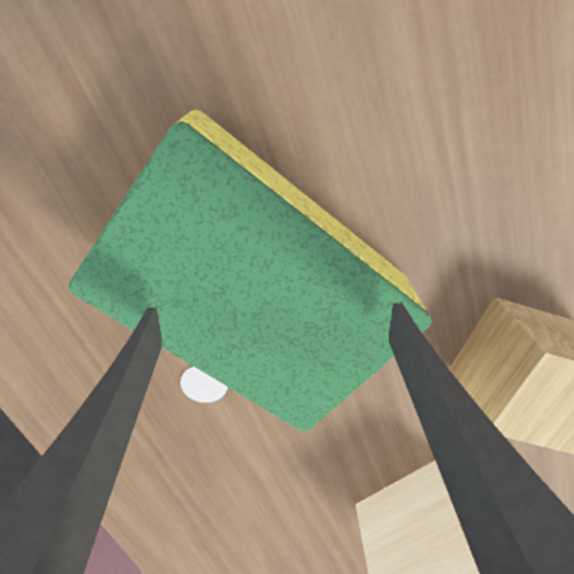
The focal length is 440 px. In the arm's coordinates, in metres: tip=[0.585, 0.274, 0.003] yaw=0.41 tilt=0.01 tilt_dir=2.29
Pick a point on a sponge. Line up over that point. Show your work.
Sponge: pixel (245, 277)
Where the gripper would land: (274, 309)
Offset right in the image ≈ -0.010 m
Offset up in the image ≈ 0.013 m
Image right, in the arm's axes = (cos(yaw), sin(yaw)) = (cos(0.41), sin(0.41)) = (0.917, 0.399)
Image up, in the arm's axes = (-sin(yaw), cos(yaw)) = (-0.399, 0.917)
Move = offset right × image right + offset up × image up = -0.010 × (0.917, 0.399) + 0.013 × (-0.399, 0.917) = (-0.014, 0.008) m
New position = tip + move = (0.585, 0.274) + (-0.014, 0.008) = (0.571, 0.282) m
Length of the move = √((-0.014)² + 0.008²) = 0.016 m
Lined up before moving (within 0.02 m)? 0.016 < 0.02, so yes
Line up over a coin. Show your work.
Coin: pixel (201, 386)
Where the gripper would land: (274, 309)
Offset right in the image ≈ -0.037 m
Offset up in the image ≈ -0.065 m
Image right, in the arm's axes = (cos(yaw), sin(yaw)) = (cos(0.41), sin(0.41)) = (0.917, 0.399)
Image up, in the arm's axes = (-sin(yaw), cos(yaw)) = (-0.399, 0.917)
Move = offset right × image right + offset up × image up = -0.037 × (0.917, 0.399) + (-0.065) × (-0.399, 0.917) = (-0.008, -0.074) m
New position = tip + move = (0.585, 0.274) + (-0.008, -0.074) = (0.577, 0.200) m
Length of the move = √((-0.008)² + (-0.074)²) = 0.074 m
Lined up before moving (within 0.02 m)? 0.074 ≥ 0.02, so no
